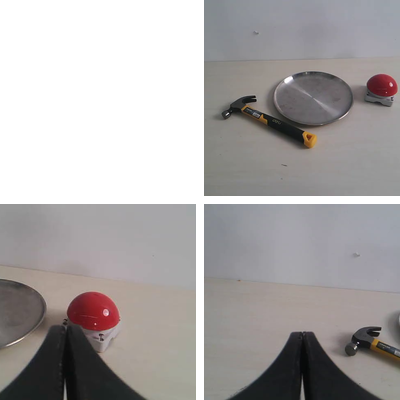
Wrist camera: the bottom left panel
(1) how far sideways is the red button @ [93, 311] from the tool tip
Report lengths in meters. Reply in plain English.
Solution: I need to move sideways to line up with the red button @ [93, 311], and the move is 0.049 meters to the right.
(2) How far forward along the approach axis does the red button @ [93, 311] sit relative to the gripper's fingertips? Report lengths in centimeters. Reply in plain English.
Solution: The approach-axis offset between the TCP and the red button @ [93, 311] is 28.1 centimeters.
